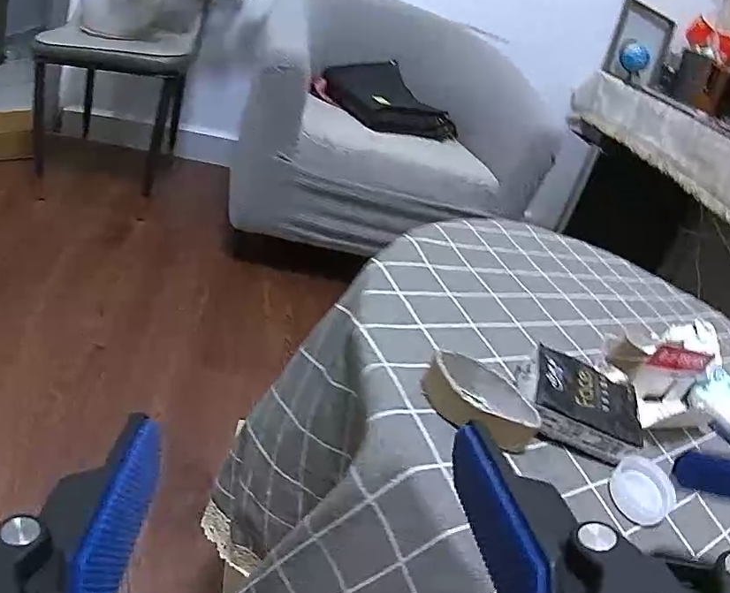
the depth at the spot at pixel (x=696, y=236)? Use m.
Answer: It's roughly 1.622 m from the lens.
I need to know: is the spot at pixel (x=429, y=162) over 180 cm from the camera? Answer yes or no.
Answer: no
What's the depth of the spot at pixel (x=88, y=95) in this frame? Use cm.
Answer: It's roughly 145.0 cm from the lens.
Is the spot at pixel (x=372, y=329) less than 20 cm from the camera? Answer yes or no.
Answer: no
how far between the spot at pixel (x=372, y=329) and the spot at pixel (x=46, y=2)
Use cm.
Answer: Roughly 312.4 cm in a straight line.
